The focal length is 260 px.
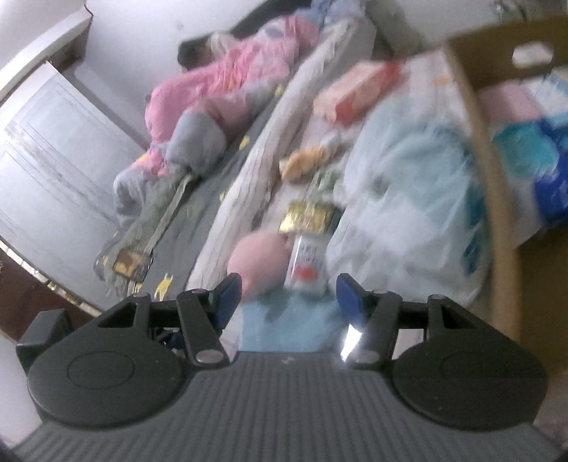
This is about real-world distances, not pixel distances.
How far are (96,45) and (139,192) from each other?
3158 mm

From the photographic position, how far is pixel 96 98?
260.6 centimetres

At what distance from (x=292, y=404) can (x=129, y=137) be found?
3.33 m

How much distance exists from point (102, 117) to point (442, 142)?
333.3 cm

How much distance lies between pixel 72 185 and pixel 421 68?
3025 mm

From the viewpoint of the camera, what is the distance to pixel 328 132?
0.54 metres

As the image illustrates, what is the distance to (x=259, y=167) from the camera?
1.705 feet

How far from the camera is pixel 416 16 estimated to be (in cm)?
121.7

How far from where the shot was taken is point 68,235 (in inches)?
77.95

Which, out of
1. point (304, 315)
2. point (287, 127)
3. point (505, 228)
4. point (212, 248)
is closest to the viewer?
point (505, 228)

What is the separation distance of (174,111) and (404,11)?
158.6cm

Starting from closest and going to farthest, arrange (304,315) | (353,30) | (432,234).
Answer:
1. (432,234)
2. (304,315)
3. (353,30)

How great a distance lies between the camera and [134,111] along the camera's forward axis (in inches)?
118.34

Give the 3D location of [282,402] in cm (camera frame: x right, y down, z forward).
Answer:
(-0.1, 3.7, 4.3)

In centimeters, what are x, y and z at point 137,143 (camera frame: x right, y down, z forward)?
(-181.5, -88.6, 267.4)

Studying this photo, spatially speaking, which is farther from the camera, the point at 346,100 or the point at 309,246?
the point at 346,100

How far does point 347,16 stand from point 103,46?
3.19 m

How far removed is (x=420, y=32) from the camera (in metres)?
1.31

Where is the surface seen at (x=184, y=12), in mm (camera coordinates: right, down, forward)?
(-985, -1923, 1748)

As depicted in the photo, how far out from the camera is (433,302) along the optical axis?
0.255 feet

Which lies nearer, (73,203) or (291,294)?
(291,294)

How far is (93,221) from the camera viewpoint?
2.21 m

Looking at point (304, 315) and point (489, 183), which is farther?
point (304, 315)
